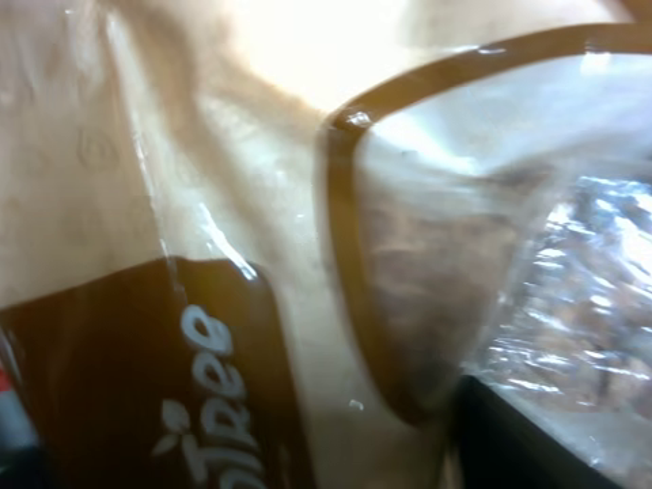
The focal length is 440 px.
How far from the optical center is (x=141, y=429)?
8.2 centimetres

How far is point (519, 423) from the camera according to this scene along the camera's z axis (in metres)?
0.07

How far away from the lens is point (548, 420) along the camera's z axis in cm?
10.5

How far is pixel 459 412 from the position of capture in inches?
3.64

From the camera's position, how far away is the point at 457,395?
3.67 inches

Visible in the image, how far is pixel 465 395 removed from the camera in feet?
0.29

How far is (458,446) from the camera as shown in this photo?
9.1cm

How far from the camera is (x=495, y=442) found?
0.08 metres
